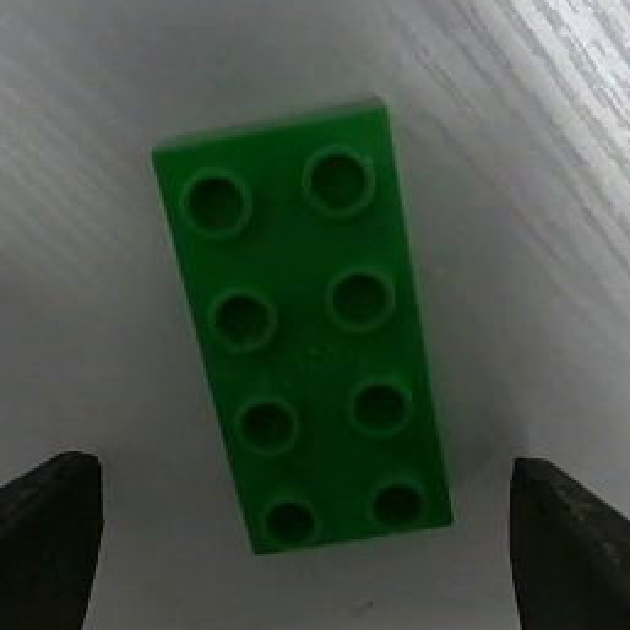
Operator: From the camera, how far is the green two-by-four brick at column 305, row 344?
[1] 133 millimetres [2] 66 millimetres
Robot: 1
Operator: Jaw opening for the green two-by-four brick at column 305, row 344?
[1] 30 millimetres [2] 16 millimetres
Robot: 1
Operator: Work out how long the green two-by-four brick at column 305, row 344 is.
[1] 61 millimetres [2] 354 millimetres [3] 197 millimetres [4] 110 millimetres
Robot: 1
